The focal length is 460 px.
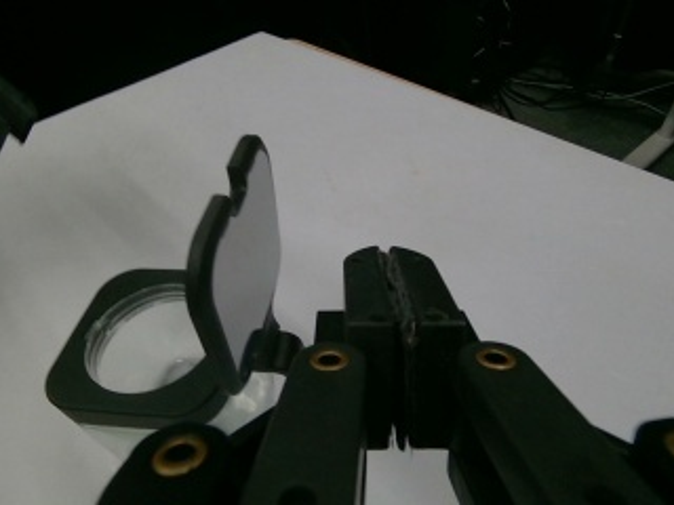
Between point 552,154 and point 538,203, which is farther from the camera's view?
point 552,154

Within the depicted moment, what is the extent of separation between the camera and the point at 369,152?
0.41 m

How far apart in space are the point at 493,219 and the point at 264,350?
0.23m

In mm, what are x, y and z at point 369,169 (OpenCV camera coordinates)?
(29, -72, 396)

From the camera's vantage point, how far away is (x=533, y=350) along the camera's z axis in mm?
270

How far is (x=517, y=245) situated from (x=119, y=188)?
0.33 m

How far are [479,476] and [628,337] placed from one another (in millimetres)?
260

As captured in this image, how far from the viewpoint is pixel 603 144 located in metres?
1.74

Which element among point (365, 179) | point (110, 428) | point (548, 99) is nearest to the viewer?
point (110, 428)

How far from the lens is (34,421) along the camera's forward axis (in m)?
0.26

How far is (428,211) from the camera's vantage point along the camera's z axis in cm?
35.7

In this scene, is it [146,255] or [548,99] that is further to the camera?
[548,99]

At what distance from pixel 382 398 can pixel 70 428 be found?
0.24 m

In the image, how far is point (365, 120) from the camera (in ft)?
1.48

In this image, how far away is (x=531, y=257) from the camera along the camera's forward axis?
0.32 metres

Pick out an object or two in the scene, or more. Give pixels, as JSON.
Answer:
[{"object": "raised lid", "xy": [243, 261]}]

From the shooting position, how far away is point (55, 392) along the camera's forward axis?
0.18 m

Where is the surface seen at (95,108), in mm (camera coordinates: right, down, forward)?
(-257, -154, 491)
